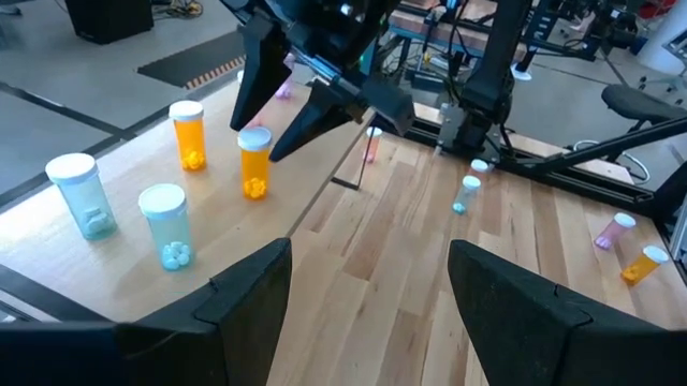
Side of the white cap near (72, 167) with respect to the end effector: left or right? left
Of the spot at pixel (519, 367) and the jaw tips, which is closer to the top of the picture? the jaw tips
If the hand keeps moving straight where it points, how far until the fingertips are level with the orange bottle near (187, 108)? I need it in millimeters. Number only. 211
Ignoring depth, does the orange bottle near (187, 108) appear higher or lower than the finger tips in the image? higher
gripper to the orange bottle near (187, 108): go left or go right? left
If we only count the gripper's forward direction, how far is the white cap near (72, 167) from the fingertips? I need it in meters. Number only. 0.123
